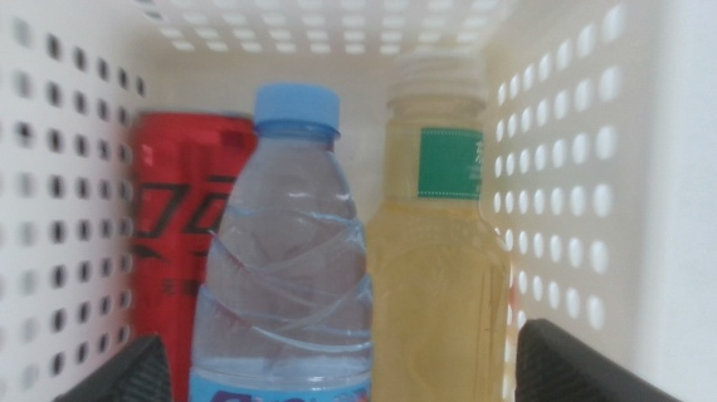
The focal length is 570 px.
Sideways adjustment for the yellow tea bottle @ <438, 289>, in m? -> right: 0.037 meters
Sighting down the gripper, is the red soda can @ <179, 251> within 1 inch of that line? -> no
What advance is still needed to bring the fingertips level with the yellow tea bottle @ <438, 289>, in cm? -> roughly 9.2 centimeters
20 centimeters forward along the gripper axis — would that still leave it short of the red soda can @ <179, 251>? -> no
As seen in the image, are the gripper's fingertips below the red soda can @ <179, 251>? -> yes
